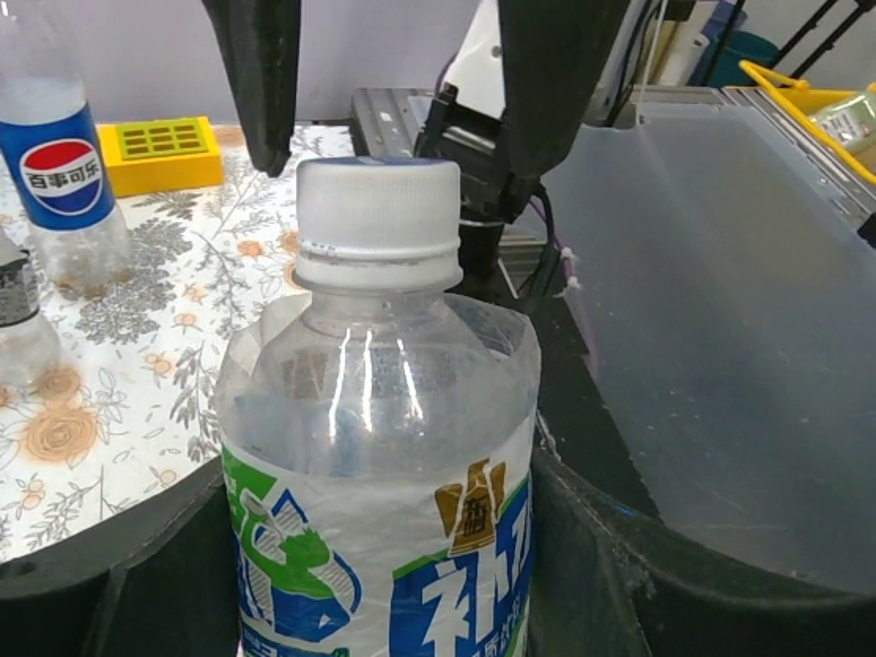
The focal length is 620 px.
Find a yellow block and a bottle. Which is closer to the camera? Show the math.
Yellow block: at (169, 153), depth ≈ 53.5 cm
Bottle: at (380, 522), depth ≈ 10.1 cm
Comparison: 10.1 < 53.5
Closer: bottle
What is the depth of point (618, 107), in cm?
73.0
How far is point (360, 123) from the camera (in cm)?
66.3
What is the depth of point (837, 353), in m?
0.530
